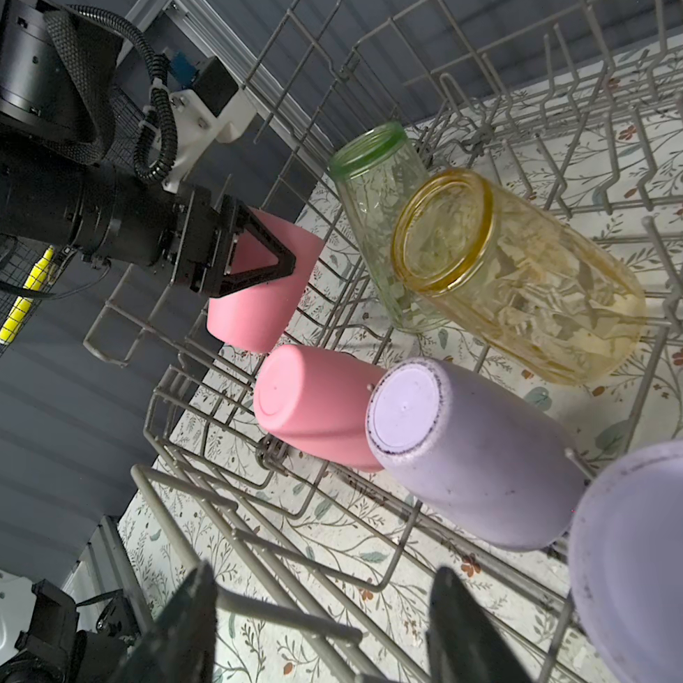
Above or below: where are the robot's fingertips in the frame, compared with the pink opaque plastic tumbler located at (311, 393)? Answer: below
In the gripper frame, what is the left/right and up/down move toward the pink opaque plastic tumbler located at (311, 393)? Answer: left by 0.004 m and down by 0.091 m
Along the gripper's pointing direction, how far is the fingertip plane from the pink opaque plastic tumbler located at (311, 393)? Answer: 0.195 m
